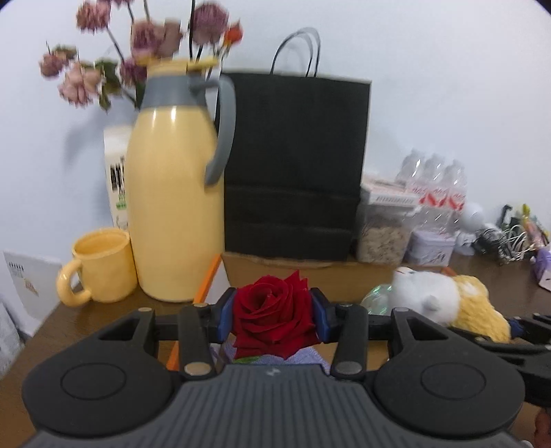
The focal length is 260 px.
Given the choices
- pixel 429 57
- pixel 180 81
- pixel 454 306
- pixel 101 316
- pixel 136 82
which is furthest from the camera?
pixel 429 57

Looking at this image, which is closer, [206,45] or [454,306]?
[454,306]

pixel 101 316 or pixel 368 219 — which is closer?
pixel 101 316

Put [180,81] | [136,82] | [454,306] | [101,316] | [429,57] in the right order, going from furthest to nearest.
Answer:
[429,57], [136,82], [101,316], [180,81], [454,306]

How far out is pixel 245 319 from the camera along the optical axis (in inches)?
4.82

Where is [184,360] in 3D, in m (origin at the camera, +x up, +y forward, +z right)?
(-0.036, 0.062, -0.025)

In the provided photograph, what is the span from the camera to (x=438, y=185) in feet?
1.64

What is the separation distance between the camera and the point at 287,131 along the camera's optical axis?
1.306ft

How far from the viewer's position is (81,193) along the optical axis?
53.6 cm

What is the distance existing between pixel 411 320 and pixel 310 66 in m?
0.51

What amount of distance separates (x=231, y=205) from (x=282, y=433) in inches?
16.39

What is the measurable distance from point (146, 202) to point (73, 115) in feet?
1.57

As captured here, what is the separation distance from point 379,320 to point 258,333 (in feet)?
0.19

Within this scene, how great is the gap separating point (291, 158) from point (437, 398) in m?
0.40

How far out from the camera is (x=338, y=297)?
13.51 inches

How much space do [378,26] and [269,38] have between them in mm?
247

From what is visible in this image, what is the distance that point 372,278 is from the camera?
329 mm

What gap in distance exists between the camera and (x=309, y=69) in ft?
1.46

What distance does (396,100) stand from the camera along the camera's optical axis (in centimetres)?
46.5

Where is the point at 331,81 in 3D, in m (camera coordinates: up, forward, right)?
(0.242, 0.360, 0.092)

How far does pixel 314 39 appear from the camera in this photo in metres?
0.42

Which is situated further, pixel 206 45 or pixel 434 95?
pixel 434 95

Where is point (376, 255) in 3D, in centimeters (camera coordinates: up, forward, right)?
(-4.6, 45.7, 19.3)
